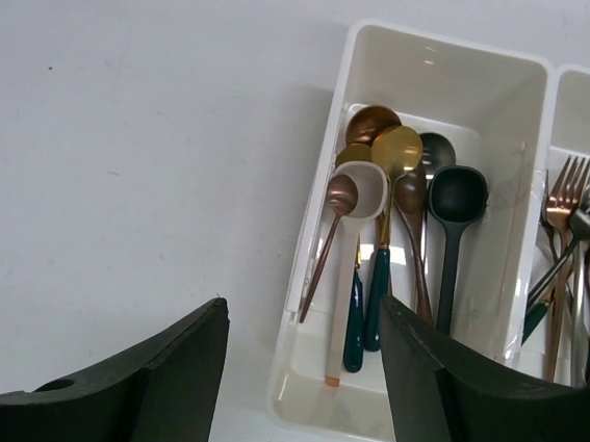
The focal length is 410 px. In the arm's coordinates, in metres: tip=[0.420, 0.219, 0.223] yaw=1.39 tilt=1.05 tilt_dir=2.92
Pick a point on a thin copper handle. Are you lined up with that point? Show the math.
Thin copper handle: pixel (334, 224)
Where the gripper would land, going straight down: (297, 314)
Gap right in the picture: about 0.030 m
Gap up in the picture: about 0.071 m
Picture right, in the arm's axes = (cos(yaw), sin(yaw)) = (cos(1.39), sin(1.39)) = (0.180, 0.984)
Picture up, in the arm's axes = (-sin(yaw), cos(yaw)) = (-0.984, 0.180)
Move = gap right * picture right + gap up * picture up = 0.030 * (0.180, 0.984) + 0.071 * (-0.984, 0.180) = (-0.064, 0.042) m
Target = tip + move = (0.420, 0.219) + (-0.064, 0.042) = (0.356, 0.261) m
Distance to move = sqrt((-0.064)^2 + 0.042^2) = 0.077 m
Lined up (within 0.02 m)? 0.077 >= 0.02, so no
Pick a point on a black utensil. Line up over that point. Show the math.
Black utensil: pixel (457, 189)
Where the gripper would land, going straight down: (297, 314)
Gap right in the picture: about 0.126 m
Gap up in the picture: about 0.098 m
Picture right, in the arm's axes = (cos(yaw), sin(yaw)) = (cos(1.39), sin(1.39)) = (0.180, 0.984)
Picture up, in the arm's axes = (-sin(yaw), cos(yaw)) = (-0.984, 0.180)
Move = gap right * picture right + gap up * picture up = 0.126 * (0.180, 0.984) + 0.098 * (-0.984, 0.180) = (-0.074, 0.142) m
Target = tip + move = (0.420, 0.219) + (-0.074, 0.142) = (0.346, 0.361) m
Distance to move = sqrt((-0.074)^2 + 0.142^2) = 0.160 m
Lined up before moving (within 0.02 m)? 0.160 >= 0.02, so no
